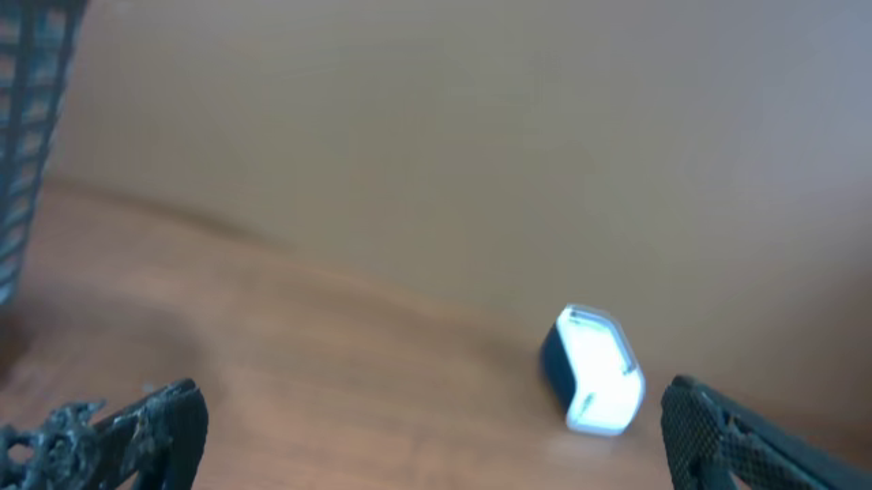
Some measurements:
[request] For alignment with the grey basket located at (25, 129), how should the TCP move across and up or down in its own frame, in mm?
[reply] To line the gripper up with the grey basket located at (25, 129) in its own frame, it should move 242 mm left and 20 mm up.
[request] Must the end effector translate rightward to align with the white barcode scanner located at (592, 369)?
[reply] yes
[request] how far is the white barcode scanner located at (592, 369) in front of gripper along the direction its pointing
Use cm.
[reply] The white barcode scanner located at (592, 369) is 31.0 cm ahead.
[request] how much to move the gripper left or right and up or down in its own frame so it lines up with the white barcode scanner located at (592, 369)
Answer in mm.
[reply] The sideways and vertical offset from the gripper's axis to the white barcode scanner located at (592, 369) is 173 mm right and 267 mm down.
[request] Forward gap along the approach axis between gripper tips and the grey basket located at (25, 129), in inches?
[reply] I'd say 7.5 in.
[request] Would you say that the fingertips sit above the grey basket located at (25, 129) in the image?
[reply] No.
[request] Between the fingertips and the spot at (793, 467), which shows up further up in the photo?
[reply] In the photo, the fingertips appear further up.
